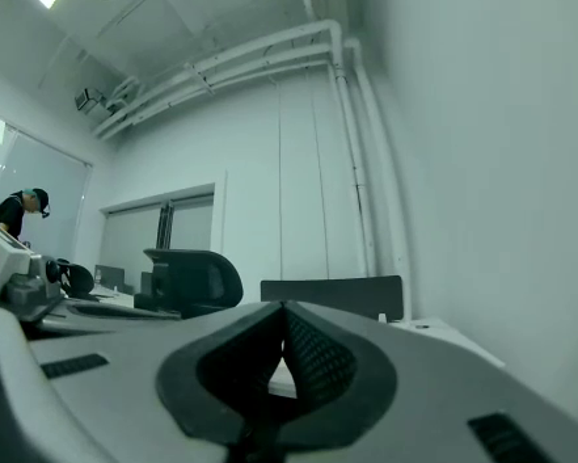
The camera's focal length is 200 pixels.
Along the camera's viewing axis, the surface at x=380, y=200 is 115.8 cm out.
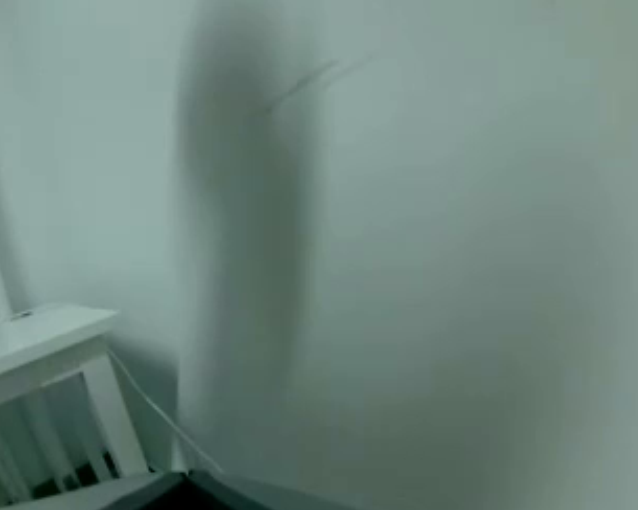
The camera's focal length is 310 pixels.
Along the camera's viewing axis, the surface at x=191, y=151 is 42.6 cm out.
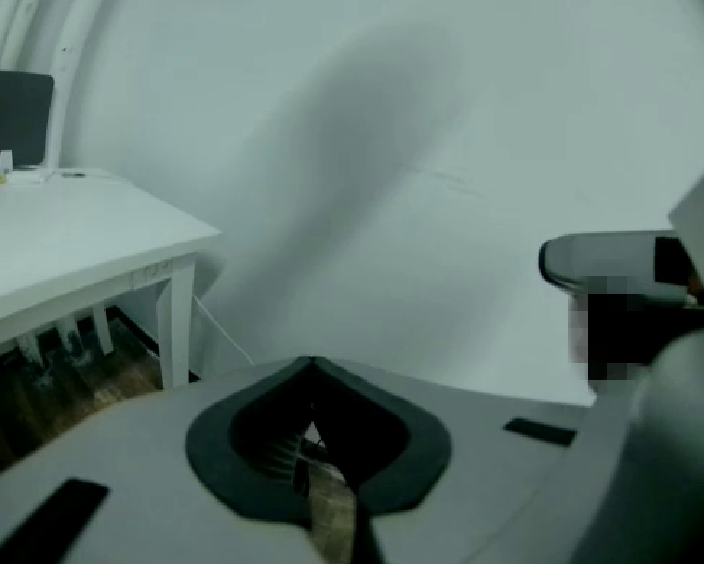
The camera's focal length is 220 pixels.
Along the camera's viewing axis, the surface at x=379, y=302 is 46.2 cm out.
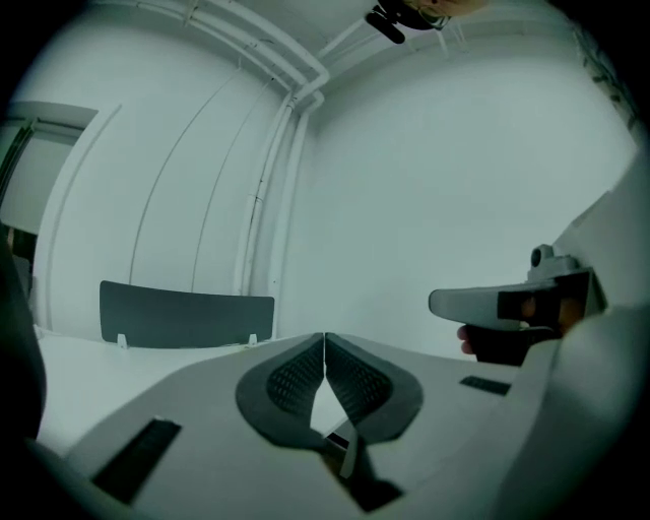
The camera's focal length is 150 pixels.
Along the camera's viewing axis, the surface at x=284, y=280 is 100.3 cm out.
